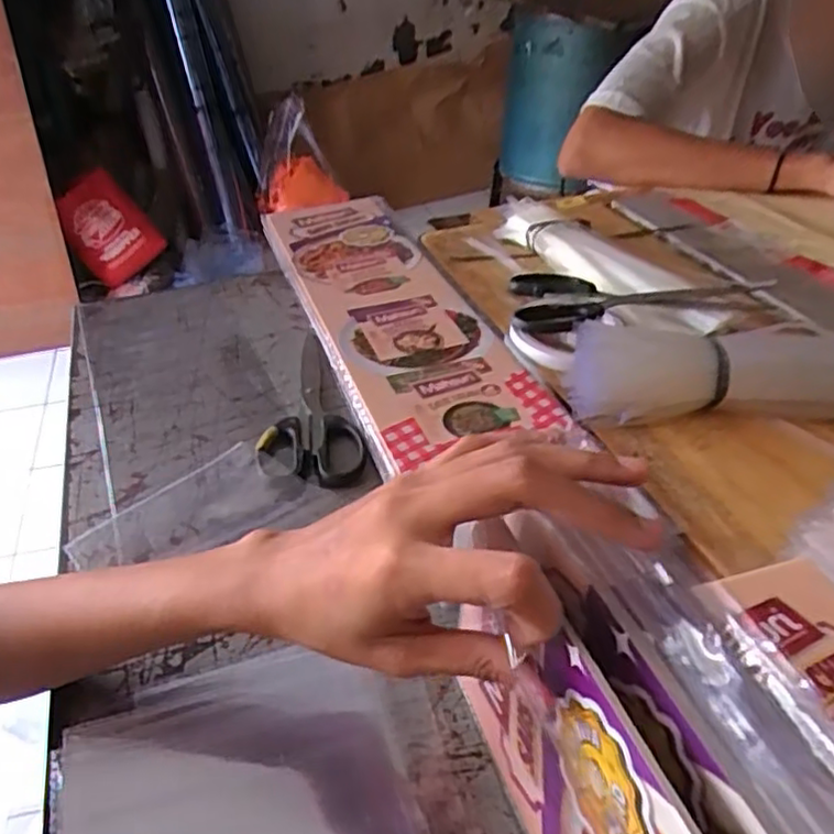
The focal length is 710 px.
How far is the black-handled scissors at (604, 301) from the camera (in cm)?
59.5
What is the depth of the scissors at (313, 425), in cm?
54.9
